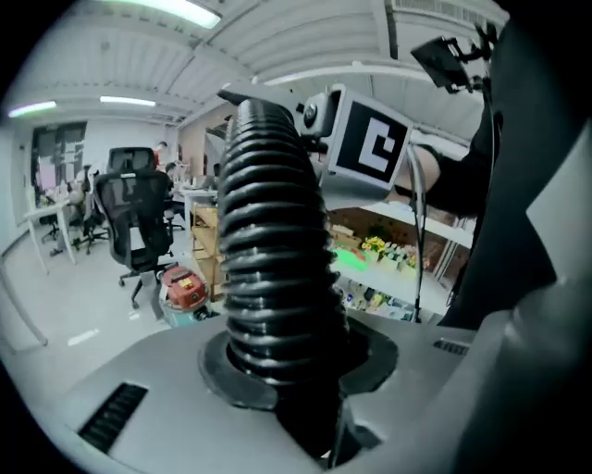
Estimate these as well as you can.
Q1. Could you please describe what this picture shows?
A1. A fisheye view of a bright office or workshop, with a ribbed black tube and a black-and-white square marker in front, and desks, office chairs and shelves of assorted items behind.

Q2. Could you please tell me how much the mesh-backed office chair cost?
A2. Sorry, the photo can't tell me that.

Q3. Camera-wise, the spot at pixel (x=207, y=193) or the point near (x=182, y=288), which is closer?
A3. point near (x=182, y=288)

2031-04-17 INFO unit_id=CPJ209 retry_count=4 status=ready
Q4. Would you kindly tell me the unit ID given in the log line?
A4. The unit ID in the log line is CPJ209.

